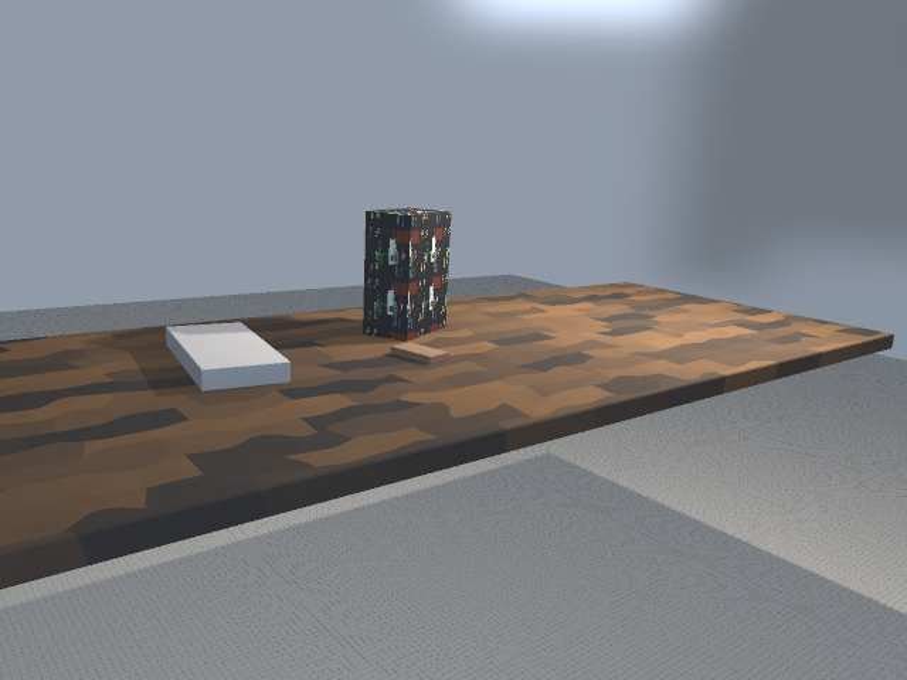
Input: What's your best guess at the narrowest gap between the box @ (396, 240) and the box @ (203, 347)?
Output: Approx. 194 mm
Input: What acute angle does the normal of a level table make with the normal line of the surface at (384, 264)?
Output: Approx. 90°
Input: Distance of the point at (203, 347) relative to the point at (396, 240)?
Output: Approx. 347 mm
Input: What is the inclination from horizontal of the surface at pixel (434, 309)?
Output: Approx. 90°
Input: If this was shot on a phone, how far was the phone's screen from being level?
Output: Approx. 76°
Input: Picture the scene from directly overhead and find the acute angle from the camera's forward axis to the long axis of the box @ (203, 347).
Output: Approx. 31°
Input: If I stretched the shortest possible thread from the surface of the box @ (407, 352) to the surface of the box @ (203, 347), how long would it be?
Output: Approx. 185 mm
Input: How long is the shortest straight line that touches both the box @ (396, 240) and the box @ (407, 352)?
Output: Approx. 46 mm
